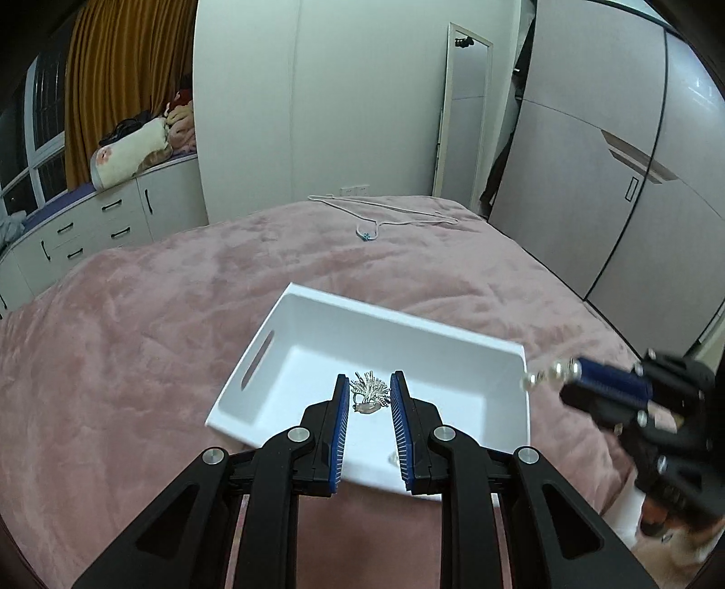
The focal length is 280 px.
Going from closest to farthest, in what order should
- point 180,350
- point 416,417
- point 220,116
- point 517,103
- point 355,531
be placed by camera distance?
1. point 416,417
2. point 355,531
3. point 180,350
4. point 220,116
5. point 517,103

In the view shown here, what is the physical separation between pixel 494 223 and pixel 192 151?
196.8cm

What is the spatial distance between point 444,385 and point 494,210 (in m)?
1.820

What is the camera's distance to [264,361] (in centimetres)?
29.8

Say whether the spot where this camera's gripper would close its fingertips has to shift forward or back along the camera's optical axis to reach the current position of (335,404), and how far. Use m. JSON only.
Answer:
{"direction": "back", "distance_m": 0.032}

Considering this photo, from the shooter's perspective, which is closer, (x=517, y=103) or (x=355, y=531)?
(x=355, y=531)

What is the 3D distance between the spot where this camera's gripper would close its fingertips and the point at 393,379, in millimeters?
20

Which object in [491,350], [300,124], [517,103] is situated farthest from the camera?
[517,103]

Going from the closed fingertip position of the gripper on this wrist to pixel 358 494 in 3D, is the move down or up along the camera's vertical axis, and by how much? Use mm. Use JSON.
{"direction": "down", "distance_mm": 157}

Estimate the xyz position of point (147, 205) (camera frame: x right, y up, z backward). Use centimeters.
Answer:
(-110.4, 54.3, -101.5)

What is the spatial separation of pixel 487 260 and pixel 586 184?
49.46 inches

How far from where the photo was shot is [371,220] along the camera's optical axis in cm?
61.4

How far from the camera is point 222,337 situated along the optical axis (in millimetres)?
366

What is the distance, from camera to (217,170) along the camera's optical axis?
87.3 cm

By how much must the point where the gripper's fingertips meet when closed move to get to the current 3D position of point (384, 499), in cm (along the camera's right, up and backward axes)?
(2.1, -16.4, -11.7)

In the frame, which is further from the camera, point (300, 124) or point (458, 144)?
point (458, 144)

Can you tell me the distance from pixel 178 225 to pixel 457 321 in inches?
56.69

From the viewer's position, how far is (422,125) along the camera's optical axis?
1199 mm

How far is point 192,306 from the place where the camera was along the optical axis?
38.8cm

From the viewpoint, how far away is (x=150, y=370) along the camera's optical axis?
28.8cm

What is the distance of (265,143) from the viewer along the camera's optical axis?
90.6cm

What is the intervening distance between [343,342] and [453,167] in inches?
60.70

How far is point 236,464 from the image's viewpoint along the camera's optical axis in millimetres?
70

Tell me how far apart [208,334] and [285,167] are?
93.2 cm

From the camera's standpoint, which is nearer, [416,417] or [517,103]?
[416,417]

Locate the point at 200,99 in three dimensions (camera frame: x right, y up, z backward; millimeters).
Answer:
(-589, 759, -637)

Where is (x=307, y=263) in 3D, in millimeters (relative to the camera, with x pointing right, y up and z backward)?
(-103, 87, -482)
